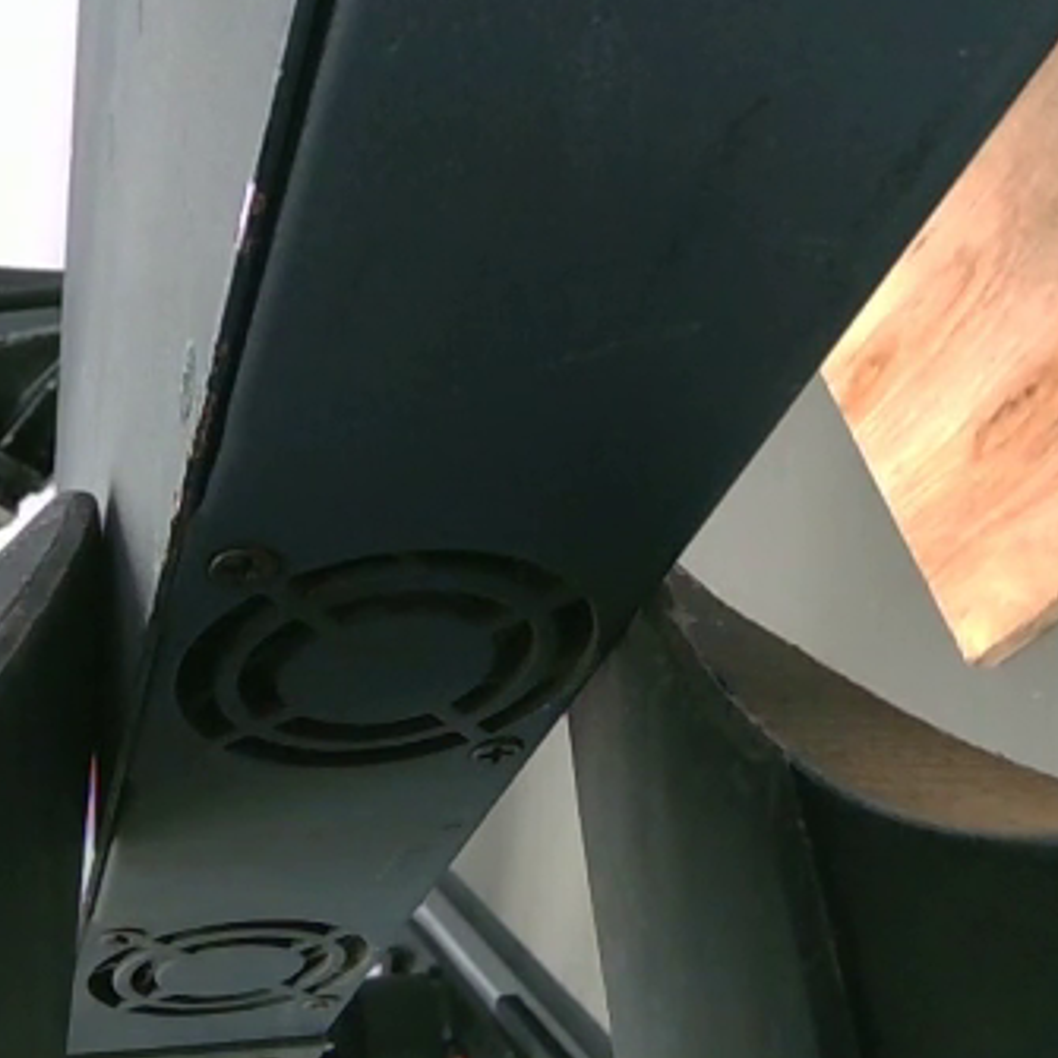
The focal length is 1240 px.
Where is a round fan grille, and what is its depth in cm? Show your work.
Position in the image: (390, 658)
Endpoints: (179, 685), (596, 633)
Apparent size = √((596 − 179)² + (685 − 633)²) = 420 px
Real size ≈ 3.7 cm
Distance from the camera = focal length × real size ÷ apparent size = 1240 × 3.7 ÷ 420 = 10.9 cm
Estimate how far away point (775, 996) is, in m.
0.07
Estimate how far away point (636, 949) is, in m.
0.11
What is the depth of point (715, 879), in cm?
8.5
